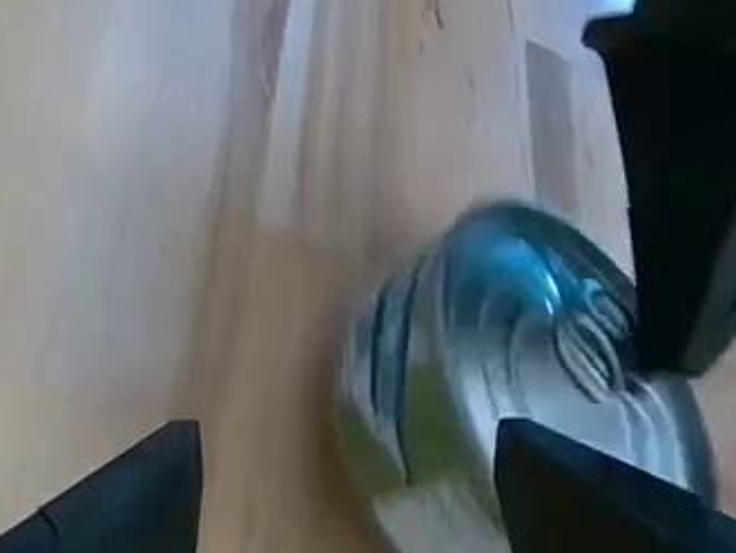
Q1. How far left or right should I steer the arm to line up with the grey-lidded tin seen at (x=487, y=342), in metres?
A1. 0.028 metres right

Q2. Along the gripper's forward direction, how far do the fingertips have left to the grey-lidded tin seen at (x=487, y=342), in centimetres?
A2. 3.6 centimetres

